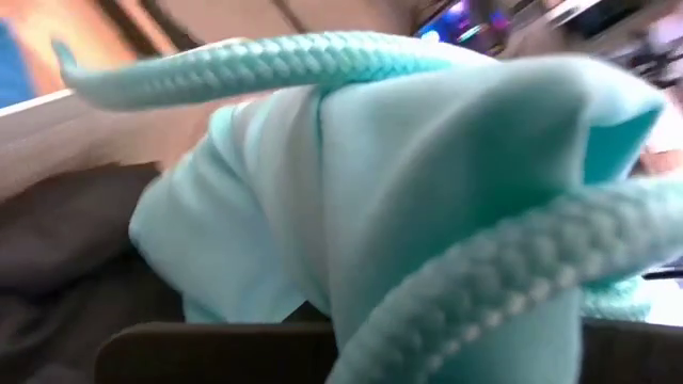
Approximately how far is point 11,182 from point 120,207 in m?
0.060

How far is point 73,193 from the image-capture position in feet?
0.727

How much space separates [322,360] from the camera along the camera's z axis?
0.036 metres

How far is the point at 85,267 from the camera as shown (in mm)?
222

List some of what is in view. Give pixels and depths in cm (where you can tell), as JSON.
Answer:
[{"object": "cloth", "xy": [428, 203]}, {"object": "dark clothes", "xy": [64, 266], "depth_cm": 20.9}]

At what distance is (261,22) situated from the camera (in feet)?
5.898

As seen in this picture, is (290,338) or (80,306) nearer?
(290,338)

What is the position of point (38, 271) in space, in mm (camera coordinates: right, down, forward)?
(-177, 45, 197)

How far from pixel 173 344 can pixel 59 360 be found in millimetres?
254

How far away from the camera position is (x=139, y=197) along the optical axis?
0.257 metres

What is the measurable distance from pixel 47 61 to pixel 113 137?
222mm

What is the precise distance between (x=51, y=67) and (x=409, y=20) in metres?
2.975

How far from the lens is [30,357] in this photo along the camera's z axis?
0.198 m

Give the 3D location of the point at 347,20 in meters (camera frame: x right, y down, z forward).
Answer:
(0.012, -1.172, 2.333)

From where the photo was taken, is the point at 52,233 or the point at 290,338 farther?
the point at 52,233

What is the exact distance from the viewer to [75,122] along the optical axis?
0.682 feet

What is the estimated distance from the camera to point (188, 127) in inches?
13.51

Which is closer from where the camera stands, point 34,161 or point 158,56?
point 34,161
